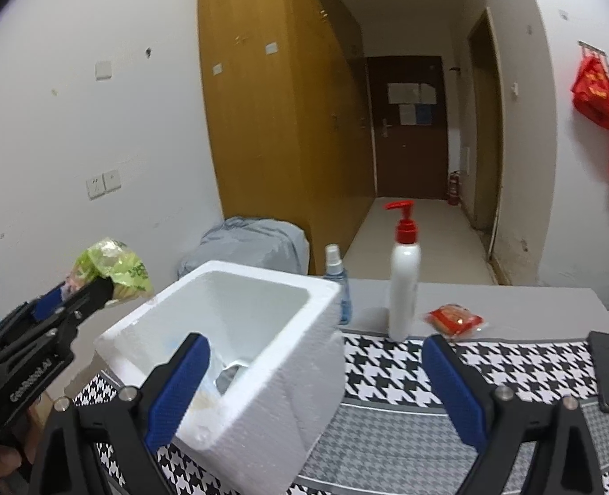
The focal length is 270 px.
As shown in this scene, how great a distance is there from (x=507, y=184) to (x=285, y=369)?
1999mm

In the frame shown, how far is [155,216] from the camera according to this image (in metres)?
1.203

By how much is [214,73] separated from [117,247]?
1601 mm

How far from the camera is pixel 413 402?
268 mm

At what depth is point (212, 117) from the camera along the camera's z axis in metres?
1.442

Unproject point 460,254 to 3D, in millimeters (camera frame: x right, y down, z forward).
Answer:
(1334, 50, 2067)

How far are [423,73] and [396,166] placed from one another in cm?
141.4

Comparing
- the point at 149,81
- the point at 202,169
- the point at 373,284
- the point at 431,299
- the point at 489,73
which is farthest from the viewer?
the point at 489,73

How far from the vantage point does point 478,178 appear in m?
2.241

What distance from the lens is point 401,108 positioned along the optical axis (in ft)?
10.396

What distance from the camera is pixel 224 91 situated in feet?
4.399

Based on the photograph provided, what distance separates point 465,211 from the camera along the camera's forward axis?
2873 mm

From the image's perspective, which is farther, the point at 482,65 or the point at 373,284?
the point at 482,65

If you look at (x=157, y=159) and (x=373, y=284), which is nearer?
(x=373, y=284)

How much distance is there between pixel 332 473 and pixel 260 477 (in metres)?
0.105

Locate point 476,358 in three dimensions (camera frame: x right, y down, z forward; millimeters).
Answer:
(240, 153, 302)

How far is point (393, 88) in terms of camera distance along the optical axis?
121.25 inches

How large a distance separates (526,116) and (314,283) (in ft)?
5.430

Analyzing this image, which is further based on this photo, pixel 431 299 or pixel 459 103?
pixel 459 103

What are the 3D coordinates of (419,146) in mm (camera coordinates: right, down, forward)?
(1548, -1398, 3298)

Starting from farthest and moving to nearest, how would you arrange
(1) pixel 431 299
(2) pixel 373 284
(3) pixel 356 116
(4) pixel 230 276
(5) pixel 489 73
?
(3) pixel 356 116, (5) pixel 489 73, (2) pixel 373 284, (1) pixel 431 299, (4) pixel 230 276

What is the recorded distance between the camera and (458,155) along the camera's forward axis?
3.122 meters

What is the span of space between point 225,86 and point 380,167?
2.773 m
